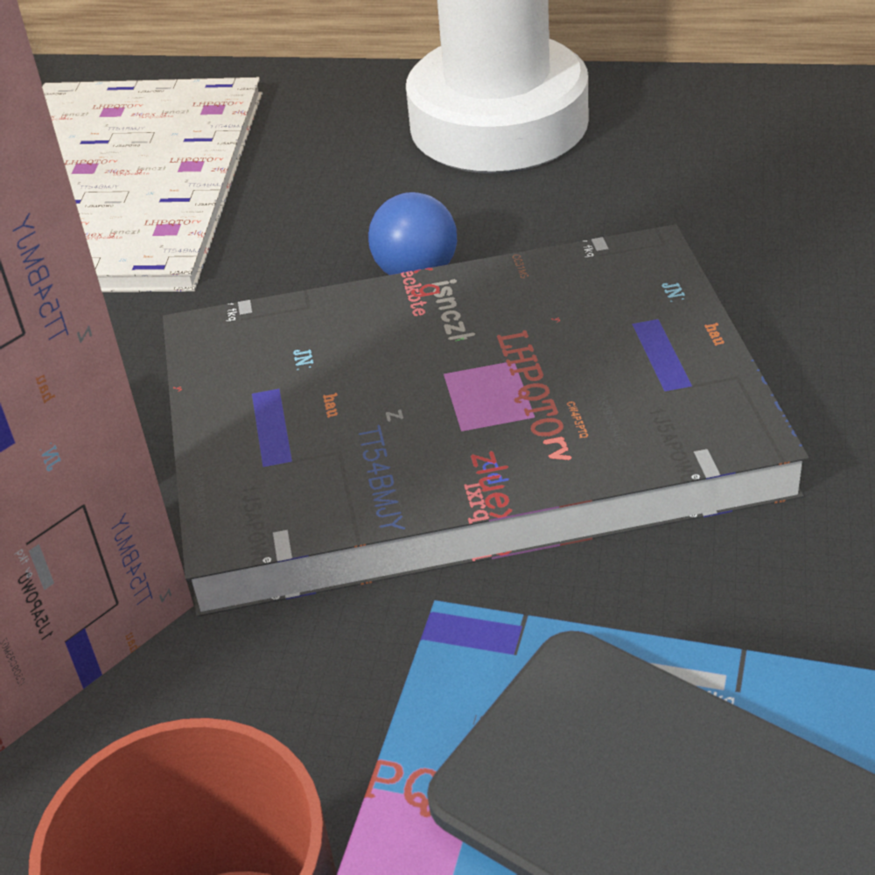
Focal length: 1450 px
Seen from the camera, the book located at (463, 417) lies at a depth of six hundred one millimetres.
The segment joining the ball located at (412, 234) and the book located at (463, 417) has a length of one hundred twenty millimetres.
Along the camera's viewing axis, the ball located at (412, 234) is six hundred seventy-nine millimetres out.
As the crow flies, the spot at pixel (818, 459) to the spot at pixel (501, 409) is one hundred thirty-three millimetres.
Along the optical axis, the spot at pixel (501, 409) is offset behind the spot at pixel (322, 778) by one hundred millimetres.
